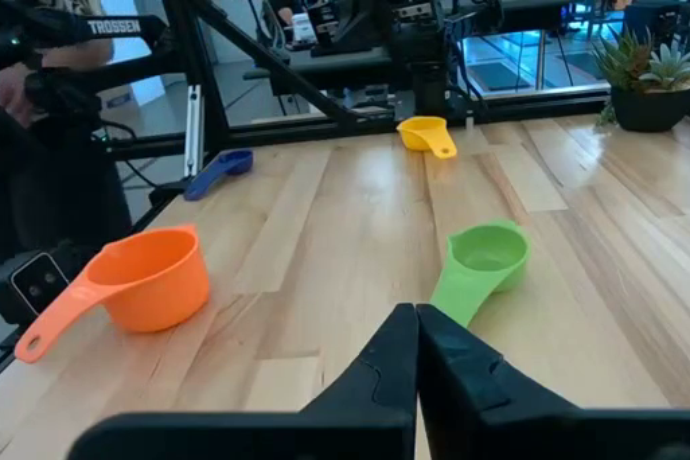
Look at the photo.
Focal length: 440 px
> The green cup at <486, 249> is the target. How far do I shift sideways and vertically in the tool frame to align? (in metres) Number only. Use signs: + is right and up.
0.075, -0.070
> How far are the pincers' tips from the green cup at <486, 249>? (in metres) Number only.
0.251
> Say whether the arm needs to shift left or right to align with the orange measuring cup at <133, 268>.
left
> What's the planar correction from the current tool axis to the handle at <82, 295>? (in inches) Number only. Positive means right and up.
-8.6, -3.3
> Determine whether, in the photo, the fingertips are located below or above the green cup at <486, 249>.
below
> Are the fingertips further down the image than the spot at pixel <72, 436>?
no
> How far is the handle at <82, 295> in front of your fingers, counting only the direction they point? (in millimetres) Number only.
177
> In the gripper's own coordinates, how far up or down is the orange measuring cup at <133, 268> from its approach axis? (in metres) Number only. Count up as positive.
-0.094
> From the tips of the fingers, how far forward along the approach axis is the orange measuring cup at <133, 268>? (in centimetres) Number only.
24.5
